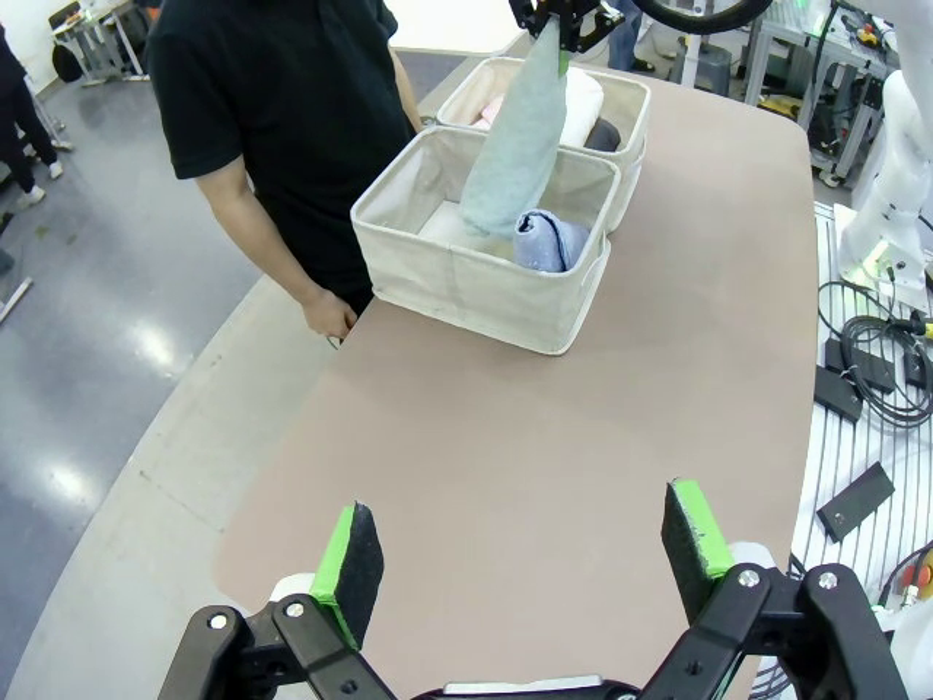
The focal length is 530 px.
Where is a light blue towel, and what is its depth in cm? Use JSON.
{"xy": [548, 244], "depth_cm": 51.5}
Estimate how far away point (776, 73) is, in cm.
223.5
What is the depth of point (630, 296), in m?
0.673
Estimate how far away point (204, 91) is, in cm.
57.1
